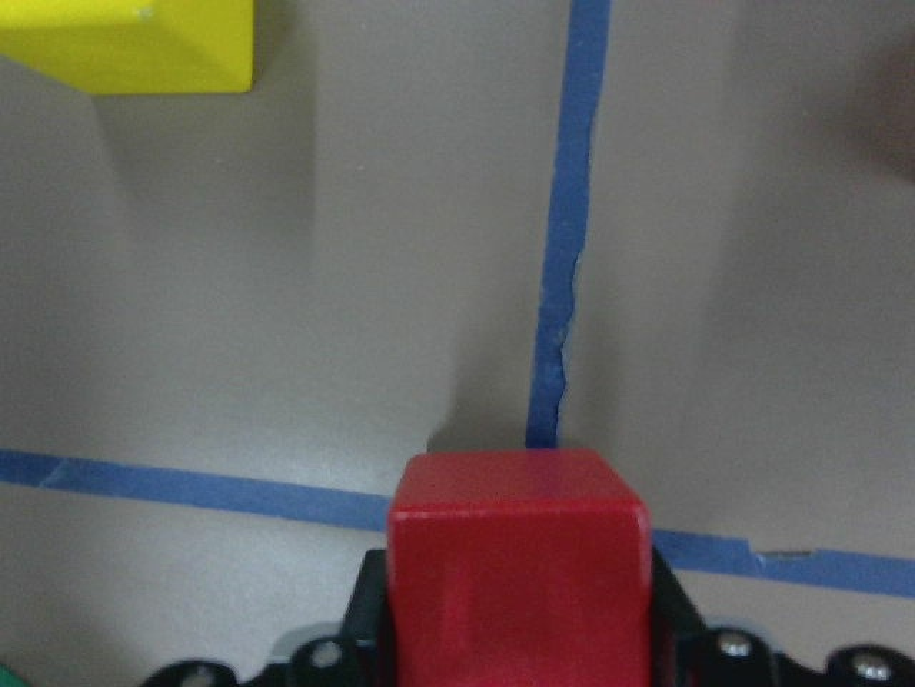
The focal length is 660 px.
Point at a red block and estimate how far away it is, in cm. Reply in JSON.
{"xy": [519, 550], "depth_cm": 12.2}
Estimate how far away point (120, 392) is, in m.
0.188
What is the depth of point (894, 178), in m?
0.159
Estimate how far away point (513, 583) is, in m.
0.122
